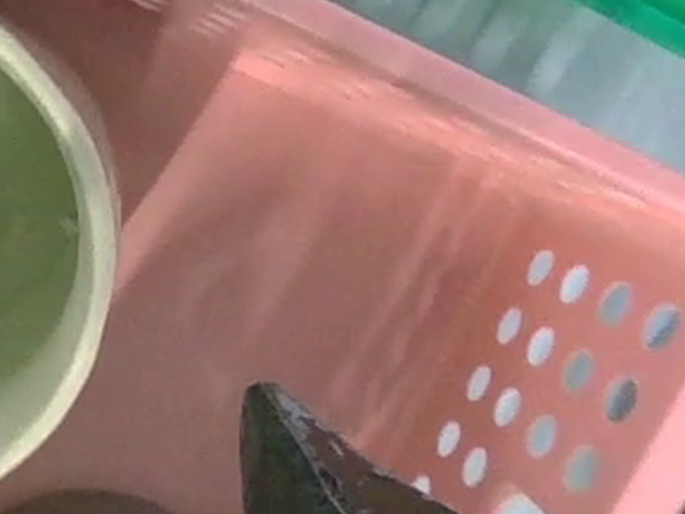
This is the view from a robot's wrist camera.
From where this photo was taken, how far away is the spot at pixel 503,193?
25.1 centimeters.

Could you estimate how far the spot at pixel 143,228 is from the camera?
23.8 centimeters.

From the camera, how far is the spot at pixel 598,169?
17.4 centimeters.

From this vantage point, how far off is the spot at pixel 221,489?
25.4 centimeters.

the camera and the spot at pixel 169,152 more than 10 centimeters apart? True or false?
True.

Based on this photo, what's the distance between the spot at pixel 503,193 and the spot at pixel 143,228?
8.4 centimeters.

